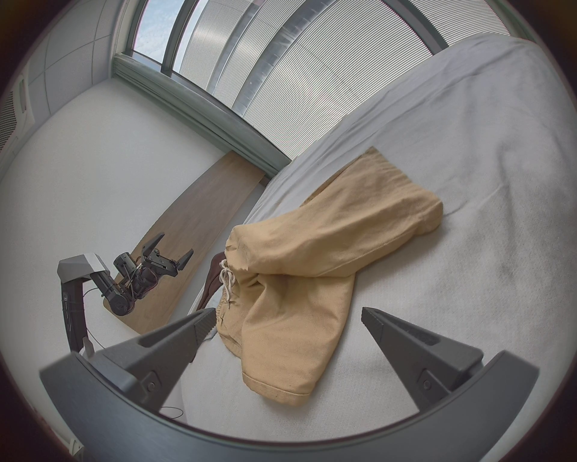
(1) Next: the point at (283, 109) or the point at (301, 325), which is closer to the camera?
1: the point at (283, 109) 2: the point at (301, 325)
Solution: 2: the point at (301, 325)
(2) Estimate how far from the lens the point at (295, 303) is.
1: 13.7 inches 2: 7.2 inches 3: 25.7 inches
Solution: 2: 7.2 inches
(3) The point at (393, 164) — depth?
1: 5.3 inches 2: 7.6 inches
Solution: 2: 7.6 inches
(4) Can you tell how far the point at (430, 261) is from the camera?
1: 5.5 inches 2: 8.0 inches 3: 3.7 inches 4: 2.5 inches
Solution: 3: 3.7 inches
